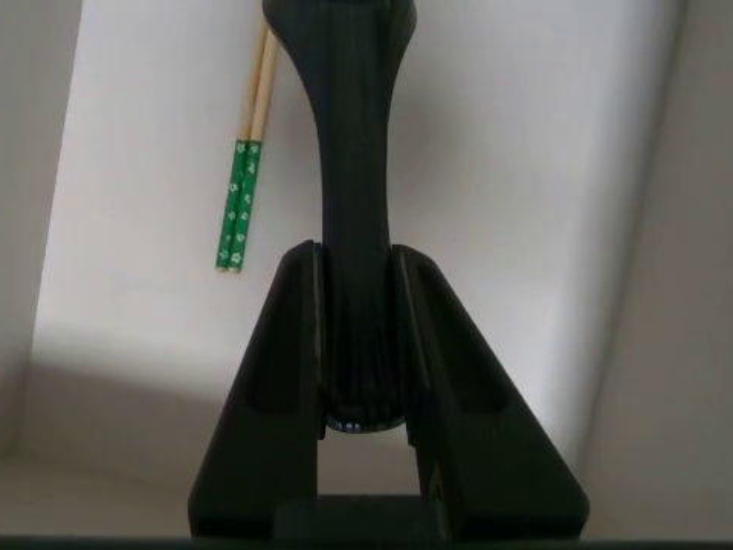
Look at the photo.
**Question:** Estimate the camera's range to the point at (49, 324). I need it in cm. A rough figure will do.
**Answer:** around 28 cm

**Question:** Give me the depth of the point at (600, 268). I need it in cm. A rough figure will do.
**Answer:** around 28 cm

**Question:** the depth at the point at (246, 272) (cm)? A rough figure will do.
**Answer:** around 28 cm

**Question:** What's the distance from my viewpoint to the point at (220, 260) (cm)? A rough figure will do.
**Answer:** around 27 cm

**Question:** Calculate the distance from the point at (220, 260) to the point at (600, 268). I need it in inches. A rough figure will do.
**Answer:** around 8 in

